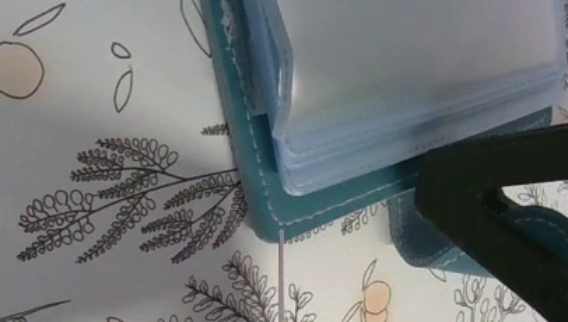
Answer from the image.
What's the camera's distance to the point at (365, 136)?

0.133 m

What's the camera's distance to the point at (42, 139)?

0.103 m

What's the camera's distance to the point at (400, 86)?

0.135 m

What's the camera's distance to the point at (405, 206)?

0.155 m

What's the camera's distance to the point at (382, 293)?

0.153 m

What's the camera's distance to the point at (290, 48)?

0.119 m

